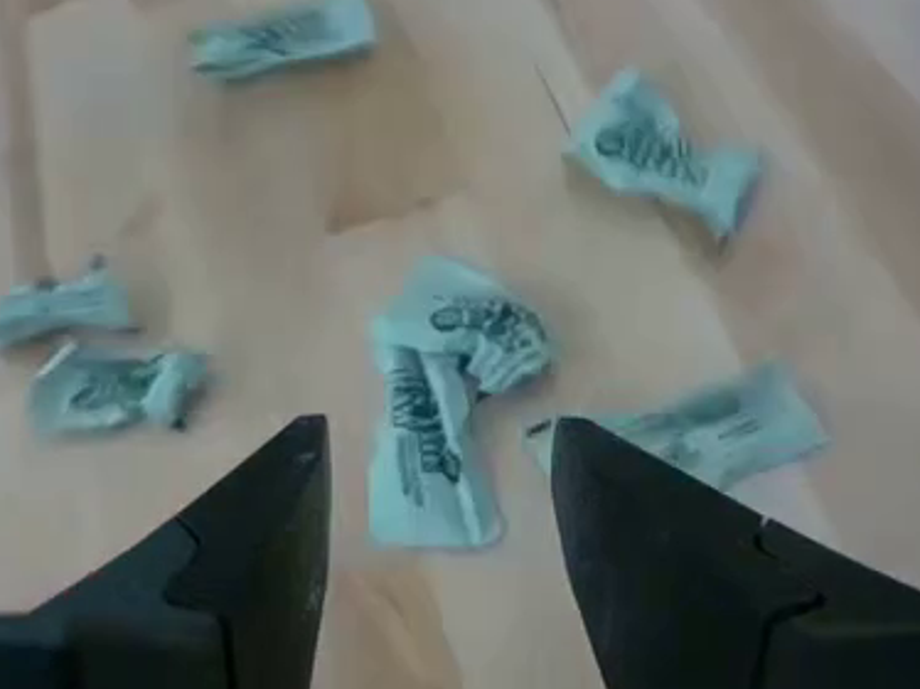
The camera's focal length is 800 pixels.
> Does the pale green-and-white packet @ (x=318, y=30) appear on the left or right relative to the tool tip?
left
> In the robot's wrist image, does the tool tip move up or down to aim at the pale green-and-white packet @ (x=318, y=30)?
up
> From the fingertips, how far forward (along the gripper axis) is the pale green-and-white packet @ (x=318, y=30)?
18.3 cm
